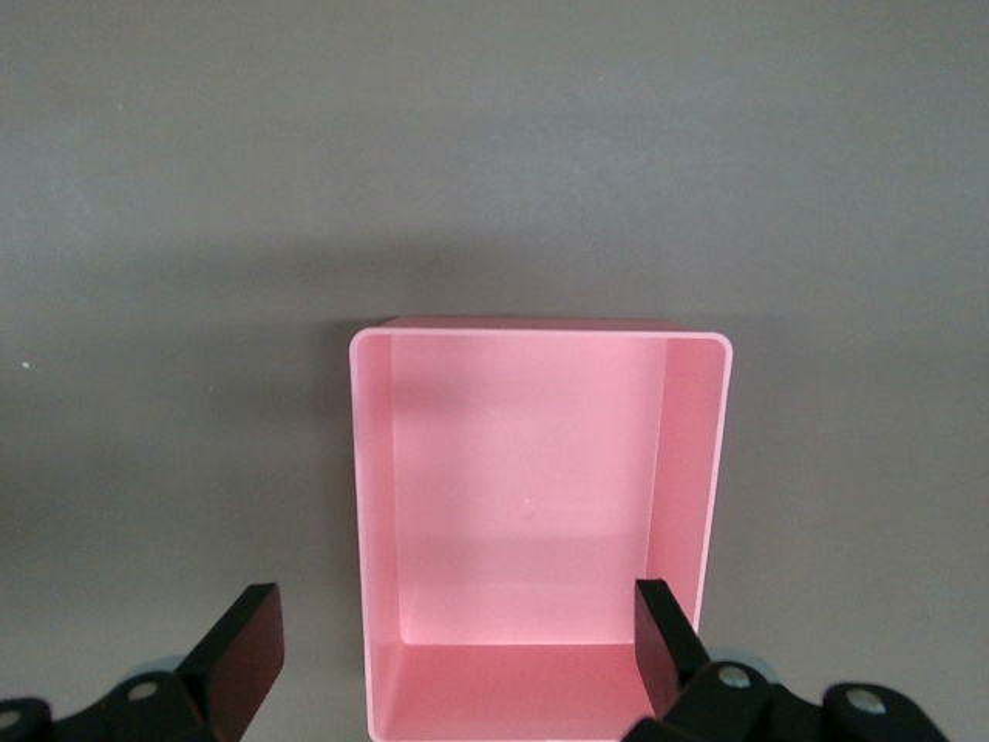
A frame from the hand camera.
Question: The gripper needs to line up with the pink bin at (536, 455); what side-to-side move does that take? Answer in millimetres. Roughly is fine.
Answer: 46 to the right

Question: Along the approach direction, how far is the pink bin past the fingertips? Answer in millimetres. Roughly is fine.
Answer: 329

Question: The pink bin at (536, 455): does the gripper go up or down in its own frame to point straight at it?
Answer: down

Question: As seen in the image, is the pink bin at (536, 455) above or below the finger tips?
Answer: above

